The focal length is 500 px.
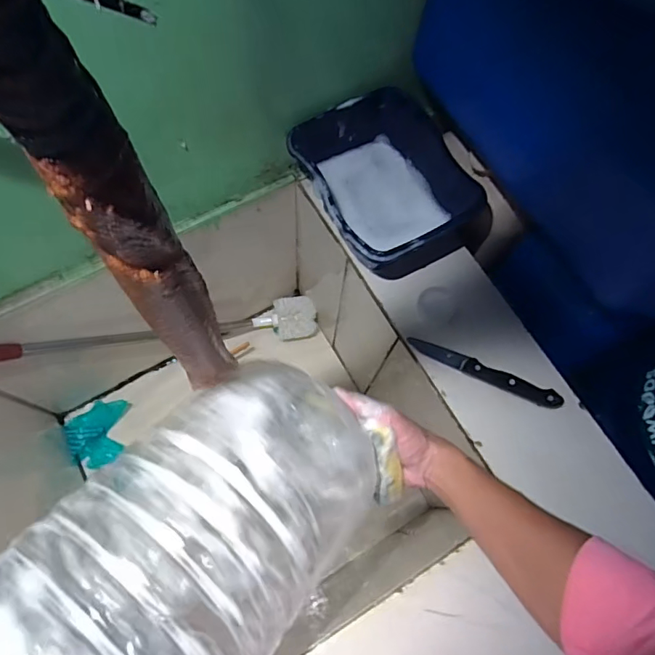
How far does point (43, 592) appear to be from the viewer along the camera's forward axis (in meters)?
0.292

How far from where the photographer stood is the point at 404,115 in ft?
1.990

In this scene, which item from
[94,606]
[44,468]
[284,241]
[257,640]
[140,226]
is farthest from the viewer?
[284,241]

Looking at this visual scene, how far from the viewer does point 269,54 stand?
49.4 centimetres

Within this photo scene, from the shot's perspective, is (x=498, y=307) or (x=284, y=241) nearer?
(x=498, y=307)

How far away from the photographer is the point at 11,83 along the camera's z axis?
0.127 meters

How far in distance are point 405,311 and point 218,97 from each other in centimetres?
30.9

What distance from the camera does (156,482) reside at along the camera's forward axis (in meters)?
0.350

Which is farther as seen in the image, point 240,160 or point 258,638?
point 240,160

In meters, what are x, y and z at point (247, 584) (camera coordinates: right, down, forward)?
(-0.054, 0.172, 0.336)

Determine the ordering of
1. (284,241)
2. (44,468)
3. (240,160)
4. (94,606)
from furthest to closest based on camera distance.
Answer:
1. (284,241)
2. (44,468)
3. (240,160)
4. (94,606)

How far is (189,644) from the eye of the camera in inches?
12.03

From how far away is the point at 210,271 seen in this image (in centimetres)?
94.8

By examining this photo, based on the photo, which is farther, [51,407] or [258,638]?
[51,407]

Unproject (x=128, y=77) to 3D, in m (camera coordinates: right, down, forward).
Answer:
(-0.167, -0.210, 0.414)

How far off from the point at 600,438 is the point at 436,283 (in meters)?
0.246

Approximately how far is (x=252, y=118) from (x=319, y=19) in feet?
0.406

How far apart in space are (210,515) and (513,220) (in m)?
0.495

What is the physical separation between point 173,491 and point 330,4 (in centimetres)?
45.6

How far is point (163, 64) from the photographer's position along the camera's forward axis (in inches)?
17.08

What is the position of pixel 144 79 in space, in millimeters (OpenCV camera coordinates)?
(-159, -216, 430)

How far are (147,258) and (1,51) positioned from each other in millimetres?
109

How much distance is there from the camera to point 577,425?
551 millimetres
